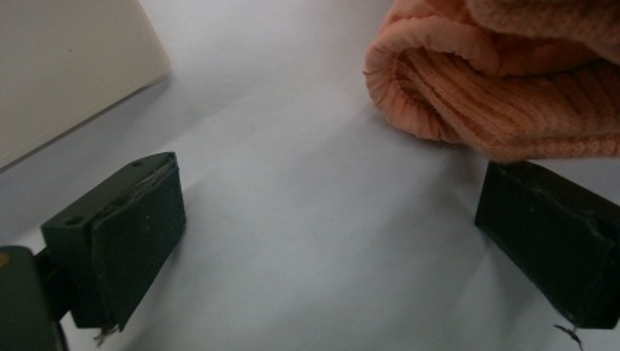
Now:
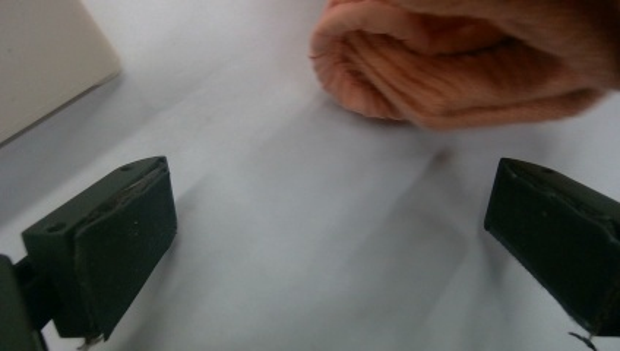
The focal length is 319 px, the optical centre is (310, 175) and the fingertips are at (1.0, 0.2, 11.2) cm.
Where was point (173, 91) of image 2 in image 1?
[219, 96]
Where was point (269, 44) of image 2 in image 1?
[320, 54]
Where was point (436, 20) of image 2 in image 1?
[506, 38]
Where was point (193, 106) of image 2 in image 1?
[238, 112]
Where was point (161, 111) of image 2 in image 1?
[206, 117]
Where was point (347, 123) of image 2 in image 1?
[394, 141]
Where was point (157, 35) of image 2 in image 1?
[208, 40]
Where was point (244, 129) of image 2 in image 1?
[287, 140]
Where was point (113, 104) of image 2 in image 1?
[159, 106]
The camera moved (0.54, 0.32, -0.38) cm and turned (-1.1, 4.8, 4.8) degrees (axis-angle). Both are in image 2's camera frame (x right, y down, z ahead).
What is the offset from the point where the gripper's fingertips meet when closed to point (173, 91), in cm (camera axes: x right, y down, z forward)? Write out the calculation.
Match in image 1: (219, 96)
Lens distortion: small
Corrected for the turn = (219, 96) rotated by (1.1, -4.8, -4.8) degrees = (182, 96)
Parallax in x = 182 - 173 = 9 px, too small to triangulate
Depth by eye ≈ 12.1 cm
Right of the camera = (x - centre x) · depth / focal length = (173 - 310) · 12.1 / 319 = -5.2 cm
Down from the camera = (y - centre y) · depth / focal length = (91 - 175) · 12.1 / 319 = -3.2 cm
From the fingertips = (right, down, depth) - fingertips = (-5.2, -3.2, 12.1) - (1.0, 0.2, 11.2) = (-6.2, -3.4, 0.9) cm
Would closing now pinch that exact spot? no
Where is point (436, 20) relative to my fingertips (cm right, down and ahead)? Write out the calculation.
Match in image 1: (506, 38)
Lens distortion: small
Corrected for the turn = (506, 38) rotated by (1.1, -4.8, -4.8) degrees = (461, 23)
Parallax in x = 461 - 436 = 25 px
Pixels from centre = 461 - 310 = 151 px
Depth = (focal length · move right - pixels from centre · move ahead) / parallax = (319 · 0.54 - 151 · (-0.38)) / 25 = (172.26 - (-57.38)) / 25 = 229.64 / 25 = 9.2 cm
Right of the camera = (x - centre x) · depth / focal length = (436 - 310) · 9.2 / 319 = 3.6 cm
Down from the camera = (y - centre y) · depth / focal length = (20 - 175) · 9.2 / 319 = -4.5 cm
From the fingertips = (right, down, depth) - fingertips = (3.6, -4.5, 9.2) - (1.0, 0.2, 11.2) = (2.6, -4.7, -2.0) cm
Would closing now pinch that exact spot? no
